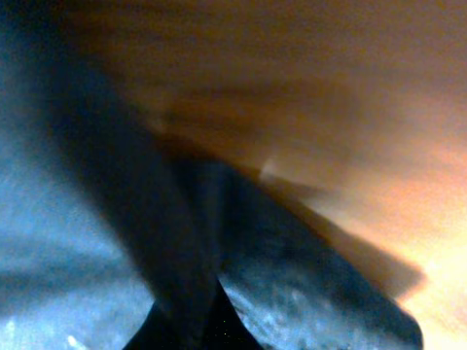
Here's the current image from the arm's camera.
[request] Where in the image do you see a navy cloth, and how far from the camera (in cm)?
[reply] (x=193, y=291), 7.7 cm
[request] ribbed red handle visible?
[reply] No
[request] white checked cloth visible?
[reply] No
